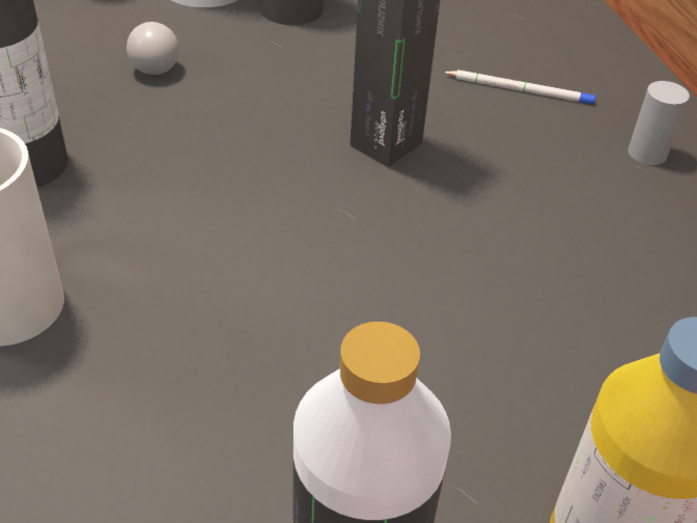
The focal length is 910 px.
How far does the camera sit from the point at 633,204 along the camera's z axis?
66.6 centimetres

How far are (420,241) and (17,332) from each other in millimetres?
270

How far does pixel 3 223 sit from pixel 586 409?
34.6cm

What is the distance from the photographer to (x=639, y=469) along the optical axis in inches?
14.98

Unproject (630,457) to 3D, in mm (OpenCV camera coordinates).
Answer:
(118, 82, 380)

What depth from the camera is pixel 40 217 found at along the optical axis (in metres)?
0.521

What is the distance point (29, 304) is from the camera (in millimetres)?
535

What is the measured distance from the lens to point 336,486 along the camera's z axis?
35.6 cm

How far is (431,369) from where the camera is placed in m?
0.548

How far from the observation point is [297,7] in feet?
2.677

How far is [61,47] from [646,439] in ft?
2.009

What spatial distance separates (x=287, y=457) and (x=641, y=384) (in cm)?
20.4

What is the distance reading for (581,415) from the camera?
1.735 feet

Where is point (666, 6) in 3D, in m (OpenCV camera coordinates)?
(0.297, -0.238, 0.850)

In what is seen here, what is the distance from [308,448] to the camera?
1.192 ft

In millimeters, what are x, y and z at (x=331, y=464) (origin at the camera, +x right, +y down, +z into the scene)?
(-7, 80, 356)
